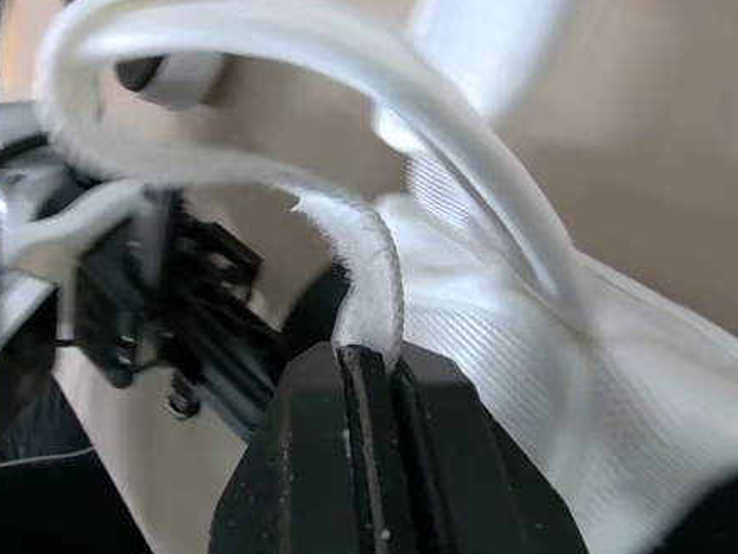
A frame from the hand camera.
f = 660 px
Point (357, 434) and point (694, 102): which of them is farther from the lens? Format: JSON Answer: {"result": "point (694, 102)"}
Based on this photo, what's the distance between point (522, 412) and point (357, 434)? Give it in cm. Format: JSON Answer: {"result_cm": 4.3}
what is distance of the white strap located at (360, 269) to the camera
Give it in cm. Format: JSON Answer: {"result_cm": 8.7}
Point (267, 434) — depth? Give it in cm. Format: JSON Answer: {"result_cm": 6.8}
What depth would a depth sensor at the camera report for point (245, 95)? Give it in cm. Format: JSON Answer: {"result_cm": 26.1}
